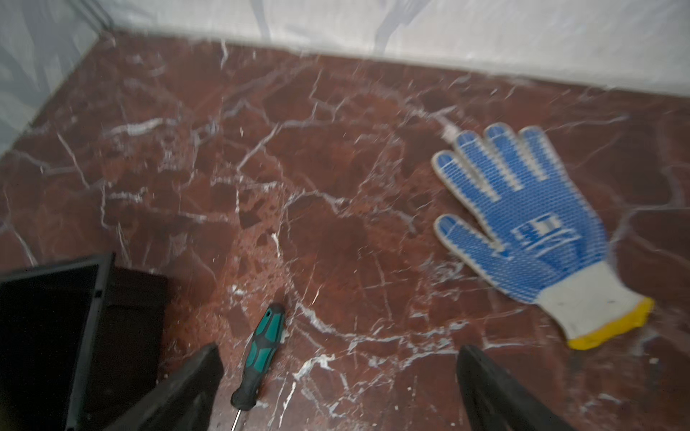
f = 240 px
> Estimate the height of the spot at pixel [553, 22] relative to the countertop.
Approx. 3.4 cm.
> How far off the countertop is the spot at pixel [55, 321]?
Approx. 1.7 cm.
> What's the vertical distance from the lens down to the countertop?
Approx. 25.9 cm.
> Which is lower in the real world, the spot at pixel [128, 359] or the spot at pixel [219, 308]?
The spot at pixel [219, 308].
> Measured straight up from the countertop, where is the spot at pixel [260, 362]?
Approx. 2.2 cm.
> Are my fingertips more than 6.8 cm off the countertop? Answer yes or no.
Yes.
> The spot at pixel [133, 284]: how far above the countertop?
Approx. 5.0 cm.
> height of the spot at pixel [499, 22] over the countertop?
Approx. 3.0 cm.
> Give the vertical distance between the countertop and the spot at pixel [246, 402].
Approx. 1.7 cm.
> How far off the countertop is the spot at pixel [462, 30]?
Approx. 1.8 cm.
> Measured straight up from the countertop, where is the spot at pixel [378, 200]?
Approx. 0.0 cm.
